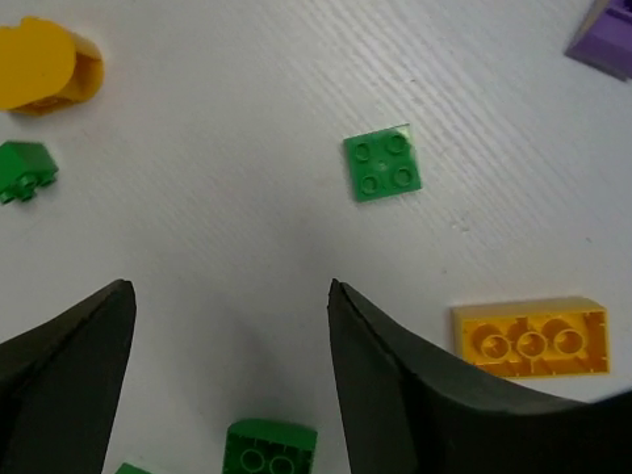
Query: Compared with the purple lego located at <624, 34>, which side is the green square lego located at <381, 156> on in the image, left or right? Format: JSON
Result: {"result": "left"}
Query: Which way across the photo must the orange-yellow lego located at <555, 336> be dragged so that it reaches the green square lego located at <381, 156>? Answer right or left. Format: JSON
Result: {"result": "left"}
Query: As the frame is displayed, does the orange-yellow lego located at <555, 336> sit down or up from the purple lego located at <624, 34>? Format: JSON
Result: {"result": "down"}
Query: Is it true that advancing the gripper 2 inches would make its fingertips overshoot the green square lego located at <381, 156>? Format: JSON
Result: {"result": false}
